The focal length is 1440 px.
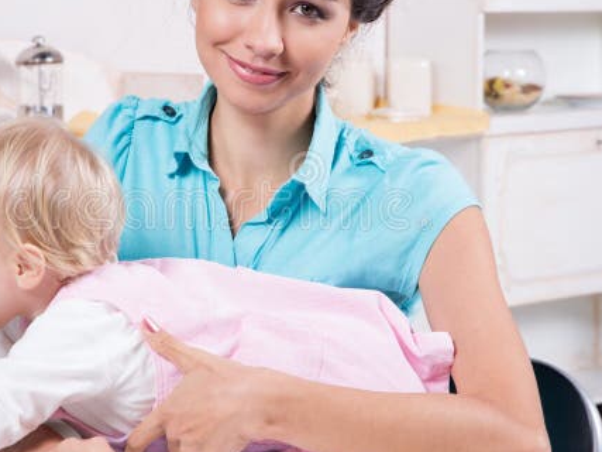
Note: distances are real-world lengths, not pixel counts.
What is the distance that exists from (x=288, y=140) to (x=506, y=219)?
2750mm

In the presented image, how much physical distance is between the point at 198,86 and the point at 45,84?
0.40 meters

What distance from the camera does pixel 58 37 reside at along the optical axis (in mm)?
3871

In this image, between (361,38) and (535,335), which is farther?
(535,335)

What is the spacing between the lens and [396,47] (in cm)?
468

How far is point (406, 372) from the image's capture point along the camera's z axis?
156 centimetres

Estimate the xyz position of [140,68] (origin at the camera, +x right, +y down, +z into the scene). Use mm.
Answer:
(-457, -447, 4060)

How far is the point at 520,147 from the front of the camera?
456 centimetres

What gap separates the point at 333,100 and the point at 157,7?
1.93ft

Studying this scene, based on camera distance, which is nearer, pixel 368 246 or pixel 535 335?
pixel 368 246

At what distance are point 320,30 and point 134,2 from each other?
241 centimetres

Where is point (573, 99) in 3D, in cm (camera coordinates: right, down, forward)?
(92, -43, 490)

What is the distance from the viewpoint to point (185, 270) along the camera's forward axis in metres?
1.54

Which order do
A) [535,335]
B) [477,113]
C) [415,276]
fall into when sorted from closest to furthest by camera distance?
[415,276] → [477,113] → [535,335]

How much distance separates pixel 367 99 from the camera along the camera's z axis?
14.3 ft

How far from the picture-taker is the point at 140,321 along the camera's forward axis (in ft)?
4.73

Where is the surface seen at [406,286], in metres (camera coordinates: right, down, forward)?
(0.13, 0.07, 1.77)

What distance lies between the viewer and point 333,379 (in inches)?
59.5

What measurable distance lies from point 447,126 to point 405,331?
275 centimetres

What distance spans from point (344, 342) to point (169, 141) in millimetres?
522

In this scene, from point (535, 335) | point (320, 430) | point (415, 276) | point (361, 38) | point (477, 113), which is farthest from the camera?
point (535, 335)

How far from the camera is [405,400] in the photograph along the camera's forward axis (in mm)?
1473

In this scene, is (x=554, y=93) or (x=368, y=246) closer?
(x=368, y=246)
